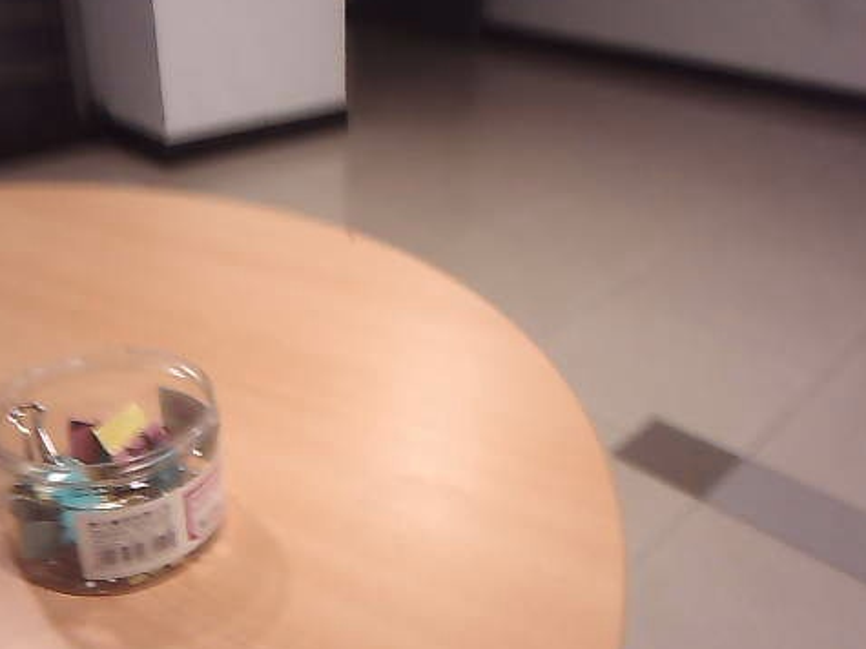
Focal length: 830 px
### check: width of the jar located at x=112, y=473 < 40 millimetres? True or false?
False.

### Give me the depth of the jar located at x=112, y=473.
Roughly 337 millimetres.

